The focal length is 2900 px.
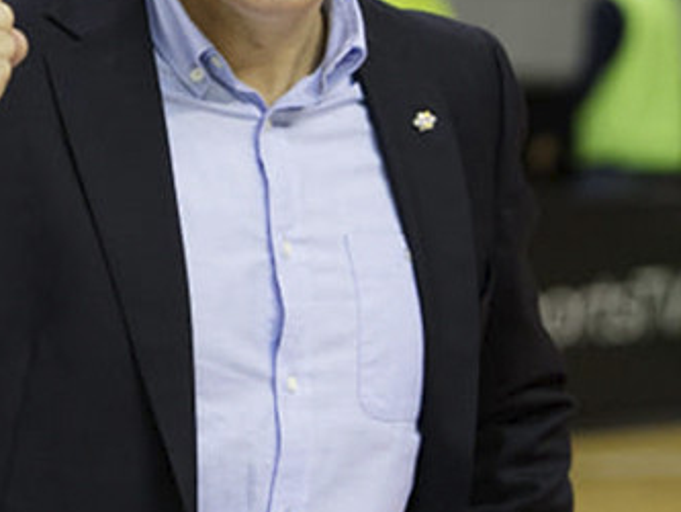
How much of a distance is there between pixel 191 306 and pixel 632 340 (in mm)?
11000

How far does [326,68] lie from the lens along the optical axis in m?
3.04

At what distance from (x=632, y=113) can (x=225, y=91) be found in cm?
1145

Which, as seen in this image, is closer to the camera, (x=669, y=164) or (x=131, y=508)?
(x=131, y=508)

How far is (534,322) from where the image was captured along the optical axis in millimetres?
3217

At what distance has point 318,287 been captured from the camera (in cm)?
294

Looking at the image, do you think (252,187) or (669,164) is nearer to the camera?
(252,187)

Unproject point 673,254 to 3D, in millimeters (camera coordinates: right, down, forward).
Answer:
(1583, -7, 13948)

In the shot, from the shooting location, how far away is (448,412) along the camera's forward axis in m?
3.03

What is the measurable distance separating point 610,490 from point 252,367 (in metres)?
9.02

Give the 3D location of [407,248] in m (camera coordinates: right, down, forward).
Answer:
(0.07, -0.01, 3.03)

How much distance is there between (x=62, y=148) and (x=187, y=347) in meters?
0.24

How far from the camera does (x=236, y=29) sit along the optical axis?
3.00m

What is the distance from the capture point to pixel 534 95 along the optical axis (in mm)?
20567

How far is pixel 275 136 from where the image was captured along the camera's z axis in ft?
9.86

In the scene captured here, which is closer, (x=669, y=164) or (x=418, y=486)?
(x=418, y=486)

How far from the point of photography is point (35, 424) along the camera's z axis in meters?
2.82

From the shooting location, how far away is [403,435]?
118 inches

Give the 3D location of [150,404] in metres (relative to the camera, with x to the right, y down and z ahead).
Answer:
(-0.18, 0.14, 2.82)

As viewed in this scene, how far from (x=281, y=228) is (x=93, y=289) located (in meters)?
0.22

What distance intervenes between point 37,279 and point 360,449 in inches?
15.0
